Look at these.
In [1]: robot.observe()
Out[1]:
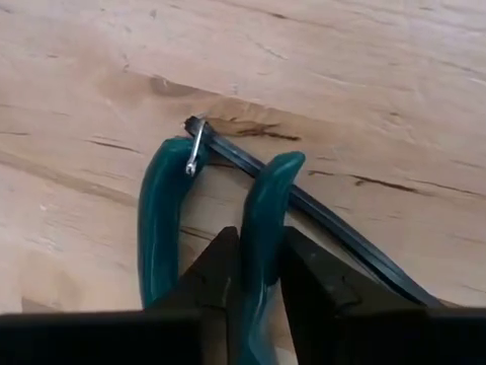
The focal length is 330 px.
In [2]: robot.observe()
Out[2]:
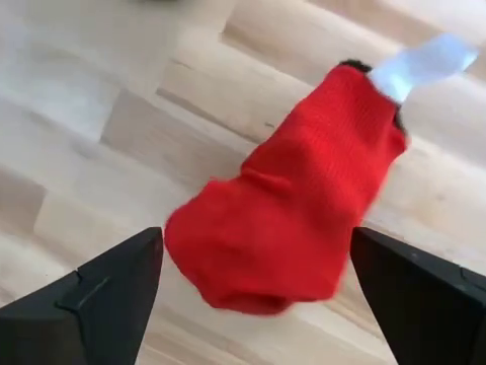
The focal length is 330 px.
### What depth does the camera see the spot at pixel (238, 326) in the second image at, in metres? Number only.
0.216

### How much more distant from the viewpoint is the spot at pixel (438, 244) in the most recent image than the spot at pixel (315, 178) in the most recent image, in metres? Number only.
0.065

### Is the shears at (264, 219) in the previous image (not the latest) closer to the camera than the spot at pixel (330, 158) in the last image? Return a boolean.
True

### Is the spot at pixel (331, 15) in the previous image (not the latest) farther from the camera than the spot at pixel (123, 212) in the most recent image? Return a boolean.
False

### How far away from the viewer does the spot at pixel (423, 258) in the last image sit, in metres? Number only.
0.081

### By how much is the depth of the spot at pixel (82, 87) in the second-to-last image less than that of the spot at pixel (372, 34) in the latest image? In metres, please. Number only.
0.098

